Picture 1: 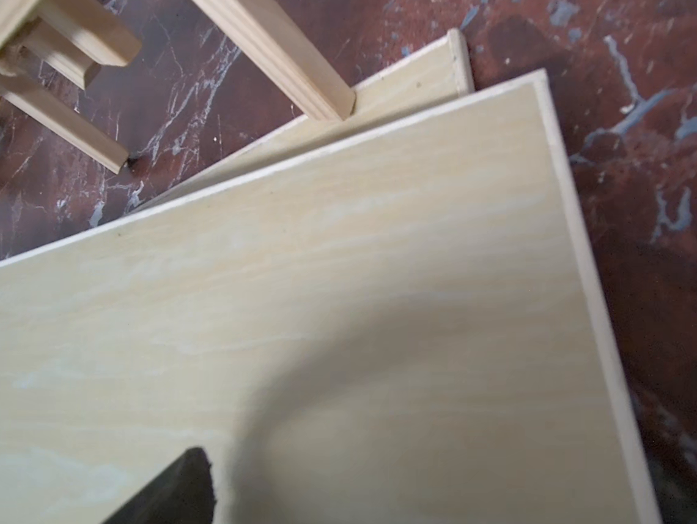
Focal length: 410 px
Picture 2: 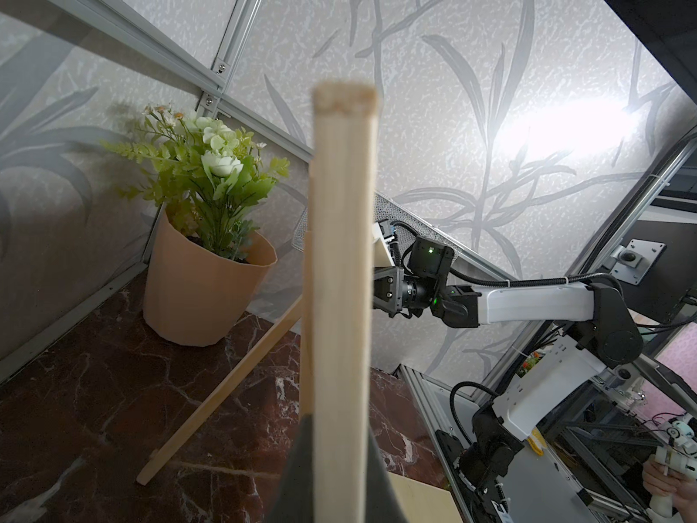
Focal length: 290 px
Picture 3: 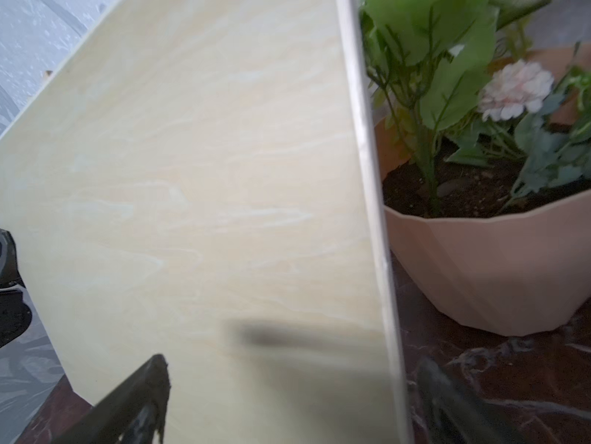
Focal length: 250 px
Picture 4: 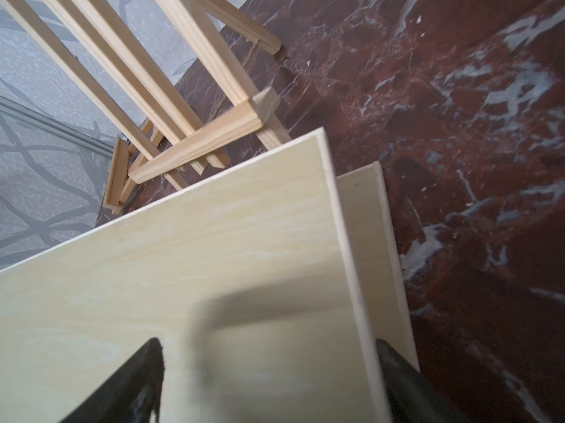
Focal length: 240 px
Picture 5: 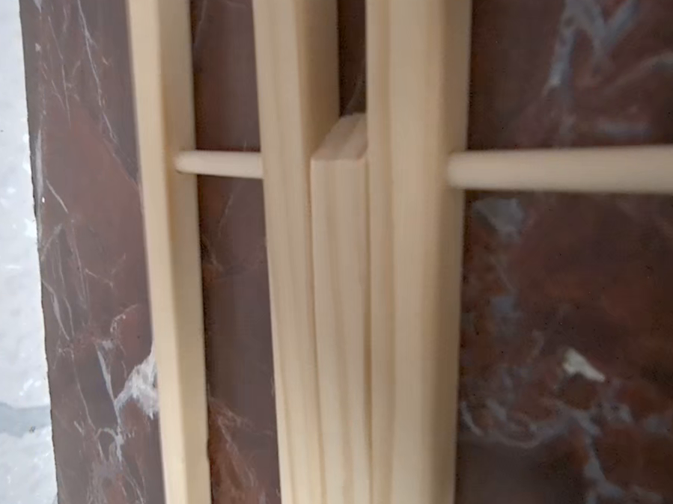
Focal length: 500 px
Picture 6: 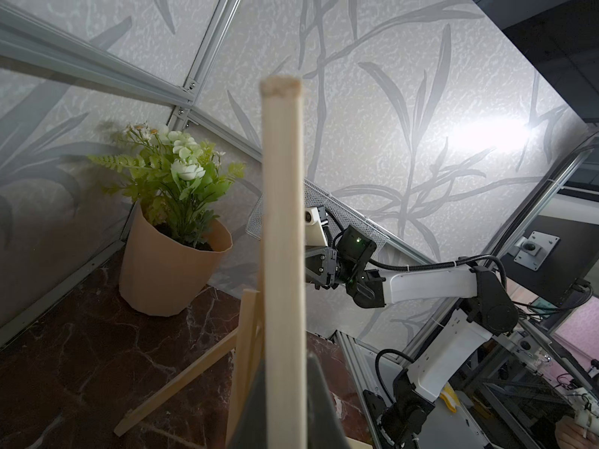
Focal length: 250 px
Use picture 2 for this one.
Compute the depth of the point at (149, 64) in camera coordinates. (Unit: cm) 38.2 centimetres.
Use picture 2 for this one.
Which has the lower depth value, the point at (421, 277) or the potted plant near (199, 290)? The potted plant near (199, 290) sits closer.
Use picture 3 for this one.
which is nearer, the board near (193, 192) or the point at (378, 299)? Pretty sure it's the point at (378, 299).
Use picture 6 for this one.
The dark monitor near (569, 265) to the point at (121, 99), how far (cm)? Roughly 115.0 centimetres.
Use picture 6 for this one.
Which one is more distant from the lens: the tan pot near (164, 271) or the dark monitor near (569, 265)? The dark monitor is further.
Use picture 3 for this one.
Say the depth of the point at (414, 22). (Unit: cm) It's 14.6 centimetres away.
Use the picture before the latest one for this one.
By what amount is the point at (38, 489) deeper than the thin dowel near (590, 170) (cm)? Close to 25.1 centimetres.
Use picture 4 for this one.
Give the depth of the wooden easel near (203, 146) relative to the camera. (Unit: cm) Maybe 16.1 centimetres.
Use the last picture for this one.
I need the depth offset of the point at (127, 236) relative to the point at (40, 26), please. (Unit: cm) It's 47.9 centimetres farther away.
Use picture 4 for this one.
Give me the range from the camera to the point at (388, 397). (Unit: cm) 8.3 centimetres from the camera.
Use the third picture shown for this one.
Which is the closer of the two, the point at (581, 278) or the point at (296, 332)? Going with the point at (296, 332).
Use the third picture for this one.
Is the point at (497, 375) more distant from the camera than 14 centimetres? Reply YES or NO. YES
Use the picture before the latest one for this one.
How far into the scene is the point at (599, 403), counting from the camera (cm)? It's about 9.6 centimetres away.
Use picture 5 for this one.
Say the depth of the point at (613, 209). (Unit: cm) 8.9 centimetres, roughly.
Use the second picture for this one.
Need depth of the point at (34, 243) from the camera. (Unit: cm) Roughly 32.3 centimetres from the viewpoint.
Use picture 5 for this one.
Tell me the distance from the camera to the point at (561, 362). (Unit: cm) It's roughly 9.8 centimetres from the lens.
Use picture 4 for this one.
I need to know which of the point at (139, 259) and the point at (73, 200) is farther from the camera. My answer is the point at (73, 200).
